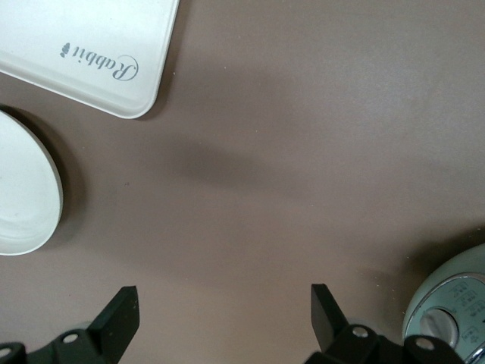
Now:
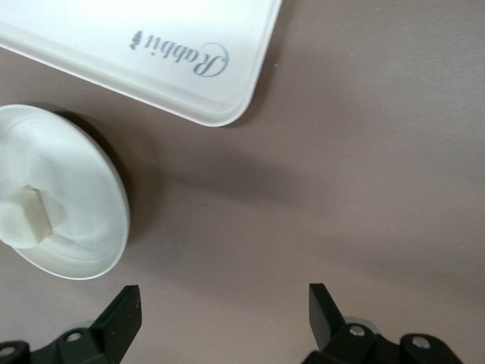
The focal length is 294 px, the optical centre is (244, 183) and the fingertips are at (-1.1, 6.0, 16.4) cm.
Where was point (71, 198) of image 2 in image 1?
[9, 183]
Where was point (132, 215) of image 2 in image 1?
[65, 195]
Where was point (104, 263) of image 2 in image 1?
[37, 240]
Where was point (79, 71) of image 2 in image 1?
[17, 73]
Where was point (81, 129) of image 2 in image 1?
[19, 121]
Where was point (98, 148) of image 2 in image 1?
[34, 138]
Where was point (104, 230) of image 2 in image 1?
[39, 211]
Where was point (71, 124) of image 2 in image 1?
[10, 117]
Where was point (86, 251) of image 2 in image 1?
[22, 230]
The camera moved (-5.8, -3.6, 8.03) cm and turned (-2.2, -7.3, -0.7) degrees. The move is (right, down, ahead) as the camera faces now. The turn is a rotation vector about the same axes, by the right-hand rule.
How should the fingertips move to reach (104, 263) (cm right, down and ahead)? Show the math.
Match in image 1: (37, 240)
Lens distortion: small
Without the rotation = (37, 240) rotated by (2.2, 7.3, 0.7) degrees = (89, 222)
Disparity in y = 222 − 263 = -41 px
Pixels from centre = 222 − 183 = 39 px
Depth = (focal length × move down − pixels from centre × move ahead) ÷ disparity = (294 × (-3.6) − 39 × 8.03) ÷ (-41) = (-1058.4 − 313.17) ÷ (-41) = -1371.57 ÷ (-41) = 33.5 cm
Right of the camera ≈ -16.1 cm
Down from the camera ≈ 9.2 cm
From the fingertips = (right, down, depth) − fingertips = (-16.1, 9.2, 33.5) − (-1.1, 6.0, 16.4) = (-15.0, 3.2, 17.1) cm
Between the fingers? no
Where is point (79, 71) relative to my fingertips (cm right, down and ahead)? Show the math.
Match in image 1: (17, 73)
Lens distortion: small, but the parallax is too slight for a reliable depth
Depth by eye ≈ 26.6 cm
Right of the camera = (x − centre x) × depth ÷ focal length = (79 − 244) × 26.6 ÷ 294 = -14.9 cm
Down from the camera = (y − centre y) × depth ÷ focal length = (71 − 183) × 26.6 ÷ 294 = -10.1 cm
From the fingertips = (right, down, depth) − fingertips = (-14.9, -10.1, 26.6) − (-1.1, 6.0, 16.4) = (-13.8, -16.1, 10.2) cm
Between the fingers? no
